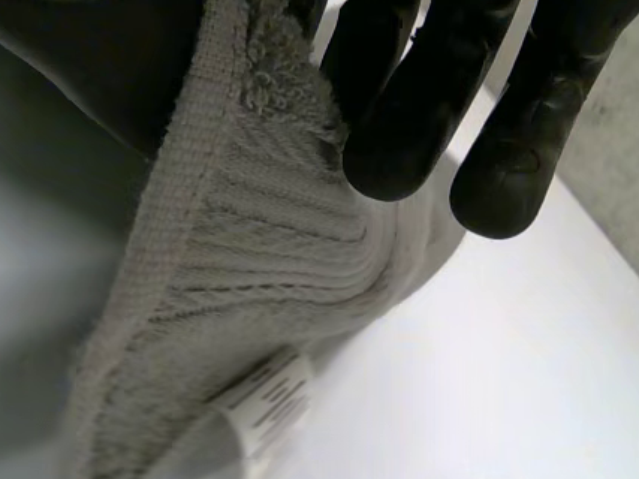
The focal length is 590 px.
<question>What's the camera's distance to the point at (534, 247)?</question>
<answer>Looks like 47cm.</answer>
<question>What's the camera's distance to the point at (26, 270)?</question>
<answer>Looks like 18cm.</answer>
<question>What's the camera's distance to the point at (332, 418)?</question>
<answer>Looks like 23cm.</answer>
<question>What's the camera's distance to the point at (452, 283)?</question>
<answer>Looks like 35cm.</answer>
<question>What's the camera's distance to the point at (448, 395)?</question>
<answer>Looks like 28cm.</answer>
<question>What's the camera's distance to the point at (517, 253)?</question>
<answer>Looks like 44cm.</answer>
